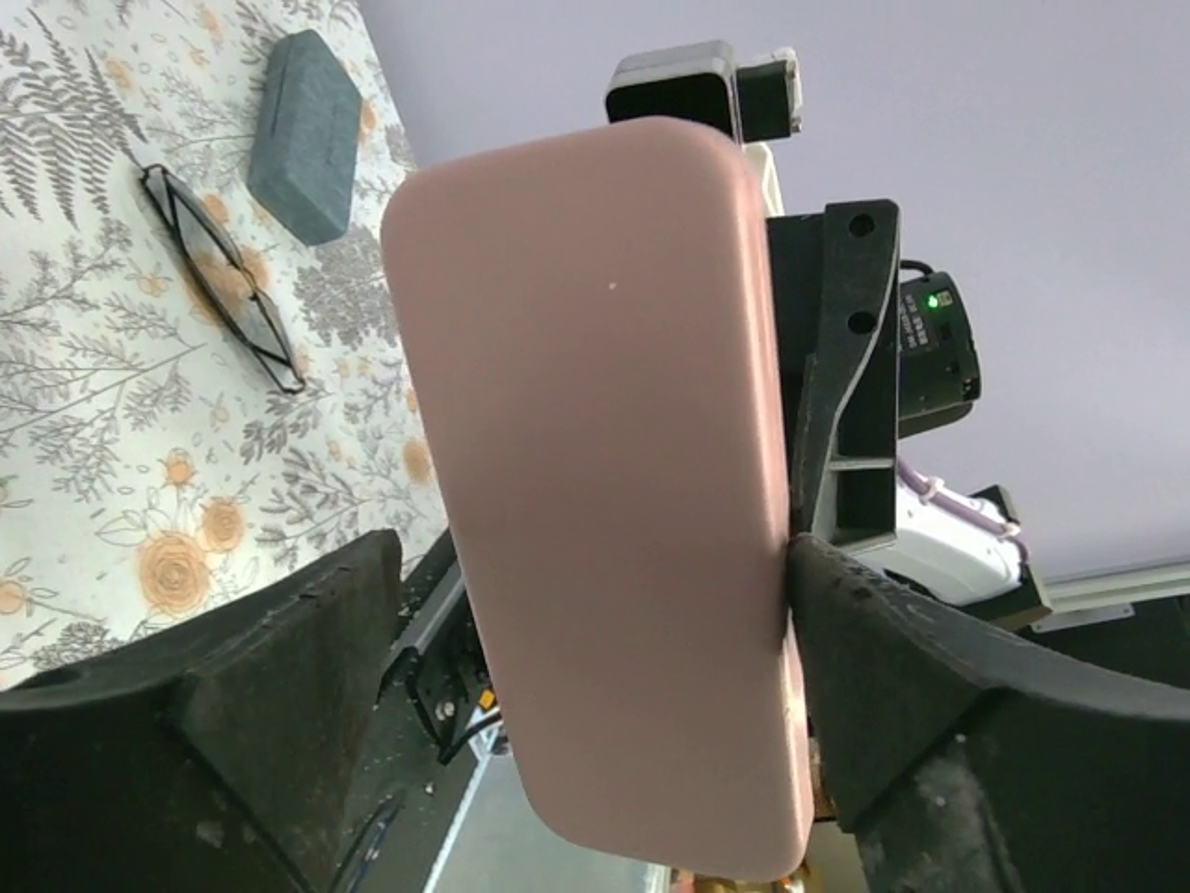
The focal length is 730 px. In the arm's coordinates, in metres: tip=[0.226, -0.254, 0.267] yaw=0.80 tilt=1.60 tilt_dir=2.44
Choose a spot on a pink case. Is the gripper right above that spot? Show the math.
Pink case: at (581, 278)
Spot straight below the gripper: (556, 554)
Gap right in the image ≈ -0.049 m (as if seen from straight overhead; perspective puts the point's pixel right of the landing spot)
Gap up in the image ≈ 0.018 m
Image right, in the arm's axes = (cos(yaw), sin(yaw)) = (cos(0.80), sin(0.80)) = (0.697, 0.717)
Image up, in the arm's axes = (-sin(yaw), cos(yaw)) = (-0.717, 0.697)
Move = gap right * image right + gap up * image up = -0.049 * (0.697, 0.717) + 0.018 * (-0.717, 0.697) = (-0.047, -0.023) m
Target = tip + move = (0.226, -0.254) + (-0.047, -0.023) = (0.179, -0.277) m
Distance to move = sqrt((-0.047)^2 + (-0.023)^2) = 0.052 m
Lined up (within 0.02 m)? 0.052 >= 0.02, so no
